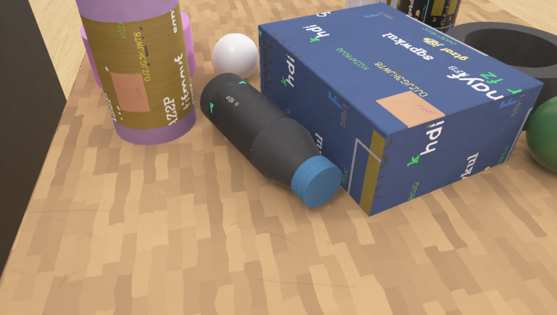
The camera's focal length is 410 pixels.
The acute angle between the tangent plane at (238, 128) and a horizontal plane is 60 degrees.
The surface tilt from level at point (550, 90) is 90 degrees.
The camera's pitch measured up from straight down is 50 degrees.
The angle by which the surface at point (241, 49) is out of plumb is 42 degrees.
